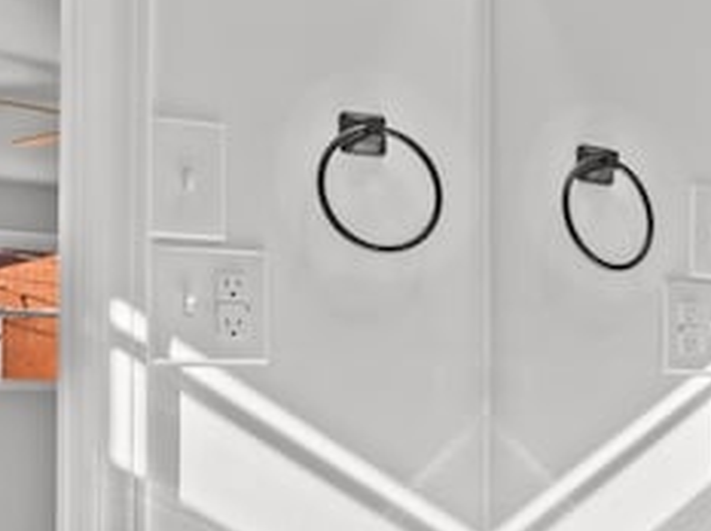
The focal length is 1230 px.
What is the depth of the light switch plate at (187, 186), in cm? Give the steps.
Edges: (187, 118), (187, 240)
Real size ≈ 15.0 cm
Size in pixels = 240 - 118 = 122 px
Depth = focal length × real size / size in pixels = 1230 × 15.0 / 122 = 151.2 cm
